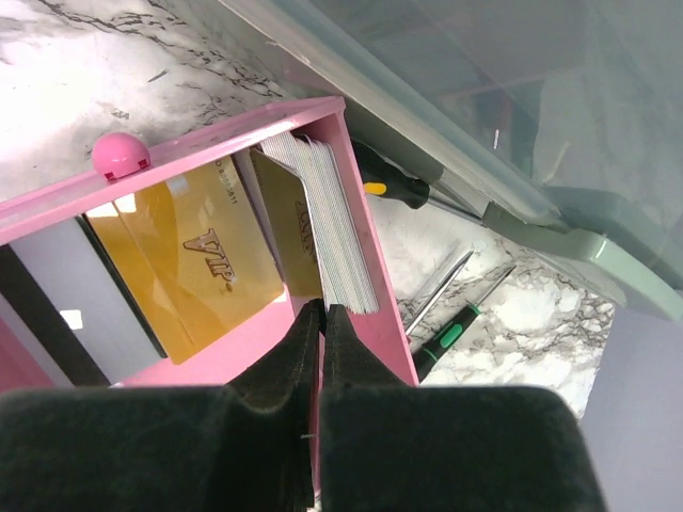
### does pixel <33, 45> sit closer to the lens than pixel <411, 333> does
1: No 2: Yes
2

### Which of pixel <92, 22> or pixel <526, 184> is the shorter distance from the camera?
1: pixel <526, 184> 2: pixel <92, 22>
1

### Pixel <439, 82> is how far from the camera?
1: 10.5 cm 2: 20.6 cm
1

### 47 cm — is pixel <351, 290> closer than that to the camera?
1: No 2: Yes
2

### Give the depth of pixel <393, 377> relative to the camera.
1: 8.3 cm 2: 12.8 cm 3: 19.9 cm 4: 5.3 cm
1

### Work out how far pixel <351, 290> is from pixel <411, 333>.
1: 12.8 cm 2: 25.4 cm 3: 18.1 cm 4: 9.1 cm
1

